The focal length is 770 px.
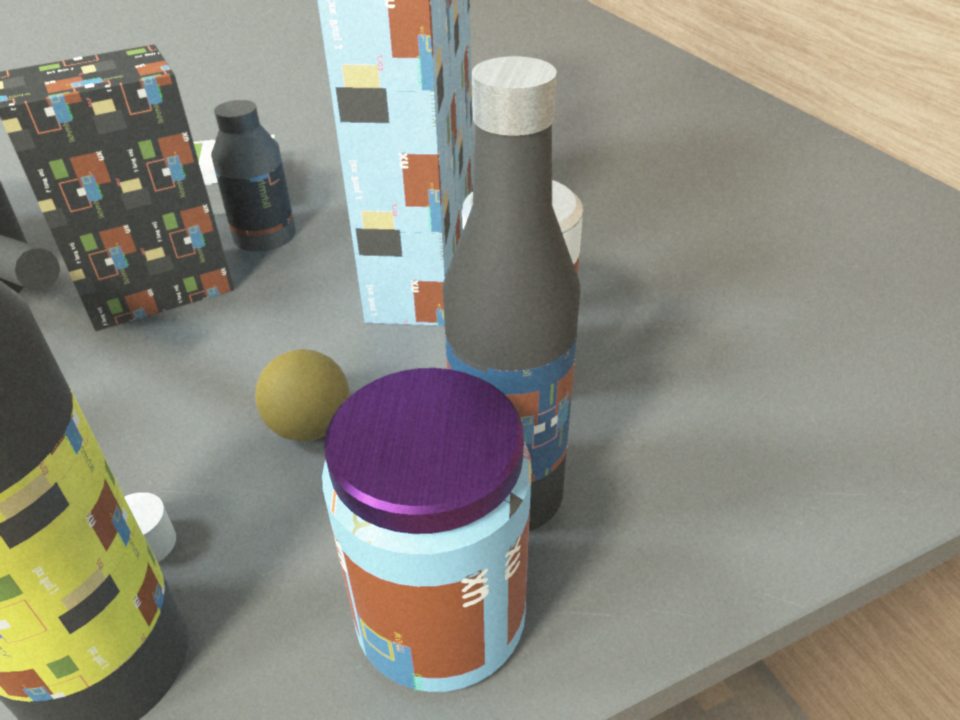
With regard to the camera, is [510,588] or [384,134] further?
[384,134]

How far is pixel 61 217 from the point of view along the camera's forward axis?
0.482 meters

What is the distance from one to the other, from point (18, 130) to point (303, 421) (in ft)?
0.775

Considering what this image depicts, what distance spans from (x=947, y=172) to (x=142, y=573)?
697mm

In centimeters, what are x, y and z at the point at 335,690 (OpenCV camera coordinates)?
(-6.4, 14.7, 34.2)

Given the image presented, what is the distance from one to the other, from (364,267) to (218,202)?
0.212 meters

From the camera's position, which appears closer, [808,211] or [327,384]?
[327,384]

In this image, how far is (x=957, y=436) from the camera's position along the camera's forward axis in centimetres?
45.1

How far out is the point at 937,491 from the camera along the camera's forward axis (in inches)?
16.56

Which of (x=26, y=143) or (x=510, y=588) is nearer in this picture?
(x=510, y=588)

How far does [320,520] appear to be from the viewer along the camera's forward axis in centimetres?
41.2

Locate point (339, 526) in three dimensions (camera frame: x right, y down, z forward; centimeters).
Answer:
(-5.1, 6.1, 28.2)

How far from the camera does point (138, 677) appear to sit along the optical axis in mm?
322

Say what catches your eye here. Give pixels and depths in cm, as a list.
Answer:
- bottle (251, 179): 57.1 cm

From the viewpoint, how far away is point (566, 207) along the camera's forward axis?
1.365ft

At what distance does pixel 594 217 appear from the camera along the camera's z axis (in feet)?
2.106

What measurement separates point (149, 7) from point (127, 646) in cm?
104.4

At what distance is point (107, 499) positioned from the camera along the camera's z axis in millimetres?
285
